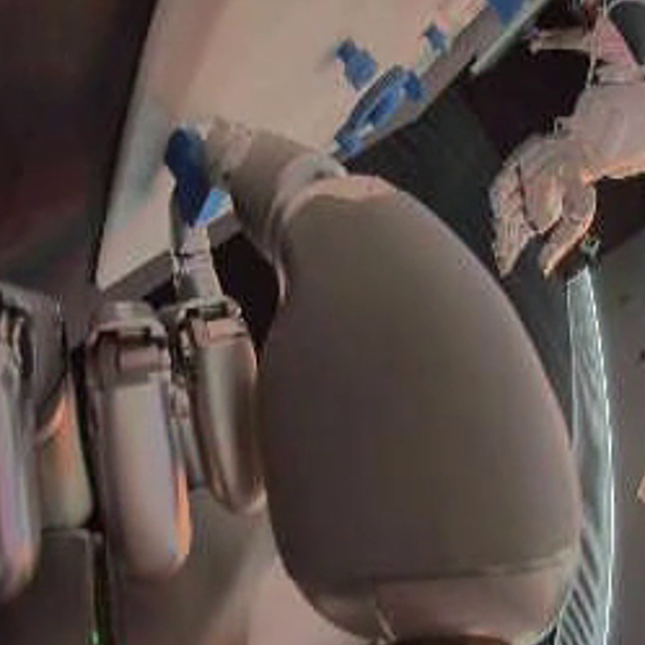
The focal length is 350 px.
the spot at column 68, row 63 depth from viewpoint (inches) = 2
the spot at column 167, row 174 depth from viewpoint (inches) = 5
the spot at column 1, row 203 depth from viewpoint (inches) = 3
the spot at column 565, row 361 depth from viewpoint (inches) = 68
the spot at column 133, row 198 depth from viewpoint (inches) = 5
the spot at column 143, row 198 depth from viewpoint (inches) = 5
